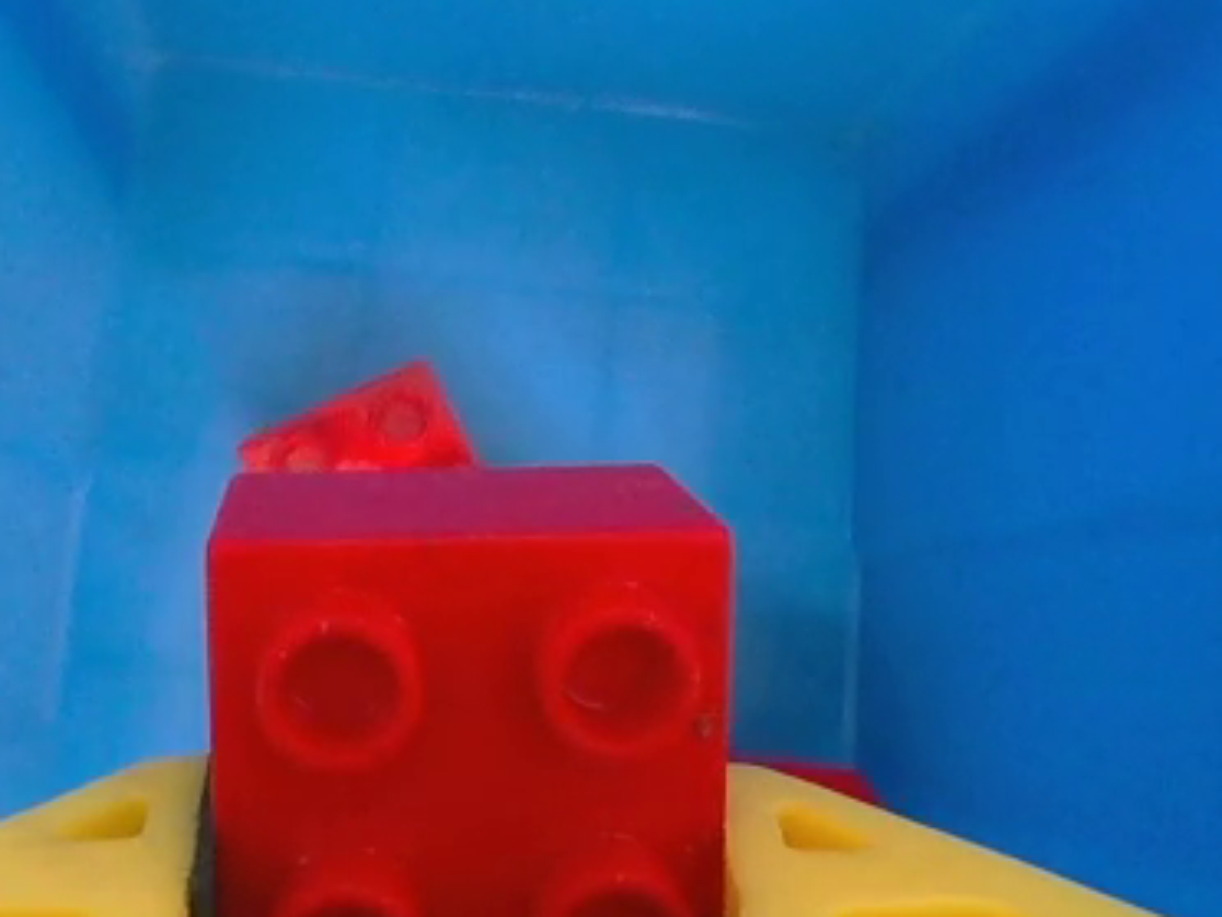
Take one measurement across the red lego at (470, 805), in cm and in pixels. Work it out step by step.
Actual span ≈ 2.9 cm
Edges: (215, 805), (724, 805)
Apparent span = 724 - 215 = 509 px
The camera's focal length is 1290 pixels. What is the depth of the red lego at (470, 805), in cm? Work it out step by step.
Depth = focal length · actual span / apparent span = 1290 · 2.9 / 509 = 7.3 cm
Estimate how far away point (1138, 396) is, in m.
0.140
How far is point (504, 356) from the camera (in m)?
0.213
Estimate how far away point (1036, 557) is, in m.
0.156
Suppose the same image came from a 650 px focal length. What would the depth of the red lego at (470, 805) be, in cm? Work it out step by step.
Depth = focal length · actual span / apparent span = 650 · 2.9 / 509 = 3.7 cm
